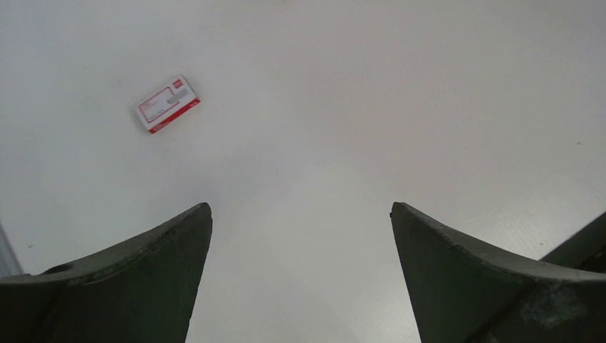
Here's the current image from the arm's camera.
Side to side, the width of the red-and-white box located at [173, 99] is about 4.0 cm.
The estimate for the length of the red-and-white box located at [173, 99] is 6.8 cm.
